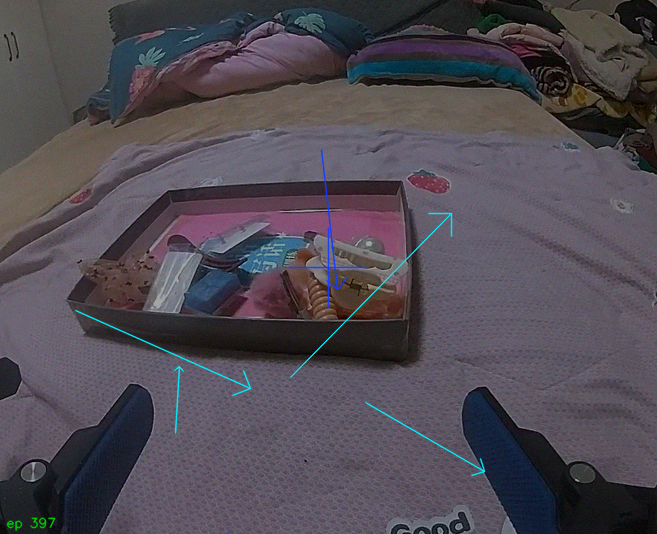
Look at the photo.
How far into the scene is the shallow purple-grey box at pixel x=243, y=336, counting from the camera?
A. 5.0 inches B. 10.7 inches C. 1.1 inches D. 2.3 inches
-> B. 10.7 inches
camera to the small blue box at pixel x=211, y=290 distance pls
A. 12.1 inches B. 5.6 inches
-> A. 12.1 inches
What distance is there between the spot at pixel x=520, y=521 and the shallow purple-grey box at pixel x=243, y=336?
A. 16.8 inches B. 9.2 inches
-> B. 9.2 inches
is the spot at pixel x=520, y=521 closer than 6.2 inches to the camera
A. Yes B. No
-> A. Yes
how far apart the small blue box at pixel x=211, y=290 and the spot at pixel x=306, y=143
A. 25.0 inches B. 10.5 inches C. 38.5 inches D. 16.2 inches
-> D. 16.2 inches
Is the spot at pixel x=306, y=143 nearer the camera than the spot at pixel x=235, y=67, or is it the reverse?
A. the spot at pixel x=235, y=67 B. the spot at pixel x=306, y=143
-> B. the spot at pixel x=306, y=143
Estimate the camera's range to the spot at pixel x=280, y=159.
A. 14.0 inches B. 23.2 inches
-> B. 23.2 inches
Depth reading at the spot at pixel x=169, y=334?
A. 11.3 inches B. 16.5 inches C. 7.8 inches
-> A. 11.3 inches
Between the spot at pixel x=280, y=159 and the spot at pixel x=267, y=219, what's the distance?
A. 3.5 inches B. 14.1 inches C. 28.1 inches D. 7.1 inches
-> D. 7.1 inches
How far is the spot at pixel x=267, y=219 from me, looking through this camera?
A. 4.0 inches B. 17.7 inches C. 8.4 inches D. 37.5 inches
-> B. 17.7 inches
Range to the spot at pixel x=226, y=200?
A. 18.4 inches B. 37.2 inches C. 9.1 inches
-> A. 18.4 inches
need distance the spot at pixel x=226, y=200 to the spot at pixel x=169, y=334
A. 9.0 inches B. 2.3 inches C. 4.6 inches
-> A. 9.0 inches
